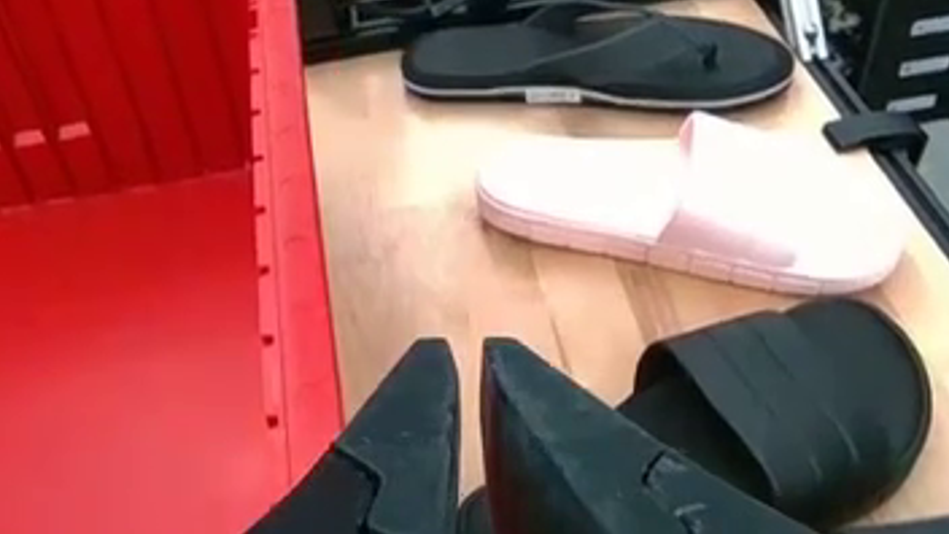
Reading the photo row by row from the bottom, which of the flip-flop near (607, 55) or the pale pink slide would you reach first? the pale pink slide
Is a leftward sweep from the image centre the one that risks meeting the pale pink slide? no
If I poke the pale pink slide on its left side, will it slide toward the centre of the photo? no
